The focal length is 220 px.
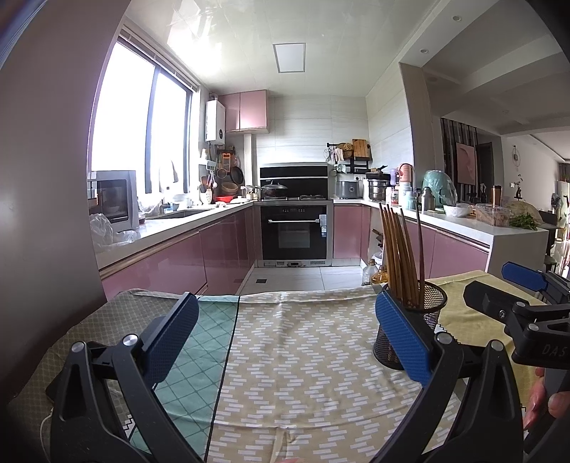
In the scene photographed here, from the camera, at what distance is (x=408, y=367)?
0.07 m

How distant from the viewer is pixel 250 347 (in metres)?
0.28

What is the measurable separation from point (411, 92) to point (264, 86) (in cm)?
177.0

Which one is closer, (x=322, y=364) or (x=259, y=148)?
(x=322, y=364)

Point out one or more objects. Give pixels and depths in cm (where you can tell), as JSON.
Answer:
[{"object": "cup", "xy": [424, 321]}, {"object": "oven", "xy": [294, 231], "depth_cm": 251.9}, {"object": "chopsticks", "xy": [399, 252], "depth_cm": 27.8}]

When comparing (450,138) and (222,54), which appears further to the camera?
(450,138)

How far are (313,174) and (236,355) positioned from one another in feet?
8.92

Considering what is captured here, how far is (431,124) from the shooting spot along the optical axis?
1.55 meters

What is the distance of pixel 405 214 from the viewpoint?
1.30 meters

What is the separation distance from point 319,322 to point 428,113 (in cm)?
215.9

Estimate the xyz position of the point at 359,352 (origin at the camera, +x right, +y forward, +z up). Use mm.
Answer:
(104, 264, -172)

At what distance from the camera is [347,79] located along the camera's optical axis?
2126 mm

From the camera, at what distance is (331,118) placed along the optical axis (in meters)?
2.75

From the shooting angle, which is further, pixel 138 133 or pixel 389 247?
pixel 138 133

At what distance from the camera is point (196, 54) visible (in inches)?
55.89

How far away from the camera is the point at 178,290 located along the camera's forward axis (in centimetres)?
85.9

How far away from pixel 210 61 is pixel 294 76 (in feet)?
3.26

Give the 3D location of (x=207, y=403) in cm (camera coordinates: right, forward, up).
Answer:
(-8.7, 17.6, -19.3)
